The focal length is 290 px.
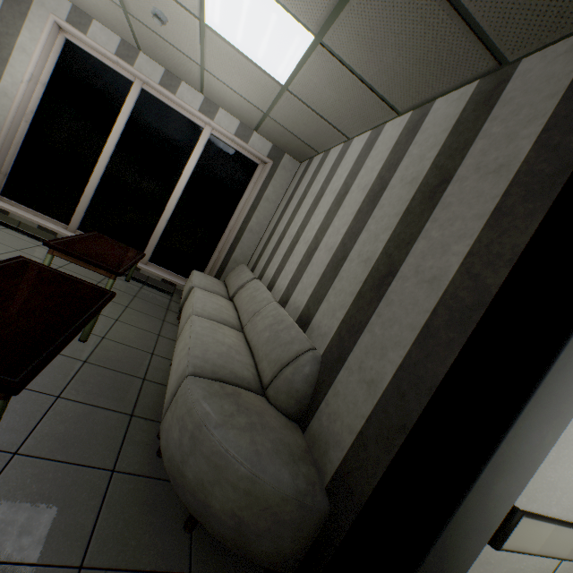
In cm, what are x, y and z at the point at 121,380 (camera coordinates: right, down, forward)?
(-142, 81, 247)

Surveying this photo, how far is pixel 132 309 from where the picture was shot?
3863mm

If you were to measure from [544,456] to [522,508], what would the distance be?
1.00ft

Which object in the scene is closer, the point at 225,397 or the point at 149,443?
the point at 225,397

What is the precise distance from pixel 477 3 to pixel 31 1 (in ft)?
18.6

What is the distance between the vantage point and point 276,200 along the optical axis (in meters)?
5.54

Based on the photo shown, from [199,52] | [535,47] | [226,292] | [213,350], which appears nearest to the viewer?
[535,47]

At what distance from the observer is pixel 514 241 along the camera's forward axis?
1.27m

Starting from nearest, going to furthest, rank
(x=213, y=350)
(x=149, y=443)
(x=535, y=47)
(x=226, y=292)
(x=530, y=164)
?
(x=530, y=164), (x=535, y=47), (x=149, y=443), (x=213, y=350), (x=226, y=292)

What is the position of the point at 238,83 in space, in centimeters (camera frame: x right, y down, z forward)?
(-63, -265, 374)

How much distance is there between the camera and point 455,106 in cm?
206

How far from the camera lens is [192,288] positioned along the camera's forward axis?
13.8ft

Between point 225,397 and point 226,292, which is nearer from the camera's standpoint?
point 225,397

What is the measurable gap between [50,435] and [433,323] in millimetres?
2292

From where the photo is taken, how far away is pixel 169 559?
145 centimetres

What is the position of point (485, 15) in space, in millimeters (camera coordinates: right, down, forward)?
(1090, -1483, 1568)

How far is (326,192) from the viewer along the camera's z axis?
3.59m

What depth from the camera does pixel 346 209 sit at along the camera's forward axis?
288 cm

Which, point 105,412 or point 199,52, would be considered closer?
point 105,412

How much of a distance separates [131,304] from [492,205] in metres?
4.13

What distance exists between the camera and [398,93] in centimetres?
245

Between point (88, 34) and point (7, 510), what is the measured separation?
5759 mm

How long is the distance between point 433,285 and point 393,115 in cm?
204
